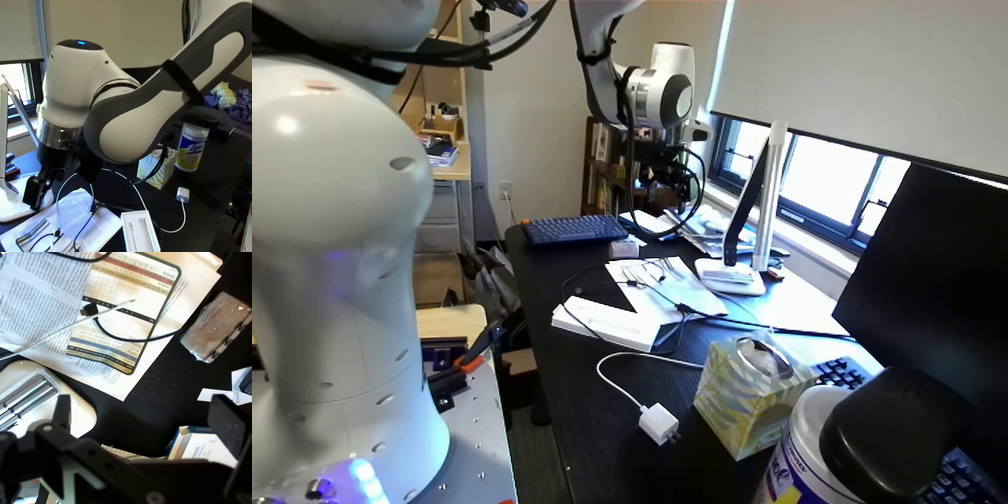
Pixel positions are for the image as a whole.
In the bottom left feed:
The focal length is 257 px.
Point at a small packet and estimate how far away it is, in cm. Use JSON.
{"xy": [218, 327], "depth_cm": 30.5}
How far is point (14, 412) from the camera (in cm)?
39.0
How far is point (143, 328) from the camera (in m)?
0.337
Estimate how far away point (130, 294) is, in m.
0.315
